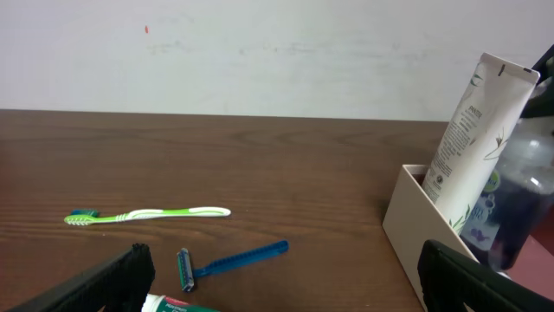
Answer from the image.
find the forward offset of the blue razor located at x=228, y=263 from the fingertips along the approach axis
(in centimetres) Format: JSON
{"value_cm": 14.0}
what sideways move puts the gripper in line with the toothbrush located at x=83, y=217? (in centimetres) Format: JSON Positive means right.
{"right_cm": -23.1}
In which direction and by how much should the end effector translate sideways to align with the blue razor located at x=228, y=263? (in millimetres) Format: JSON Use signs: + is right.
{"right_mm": -52}
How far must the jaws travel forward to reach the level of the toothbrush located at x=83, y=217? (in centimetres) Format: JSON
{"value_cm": 19.3}
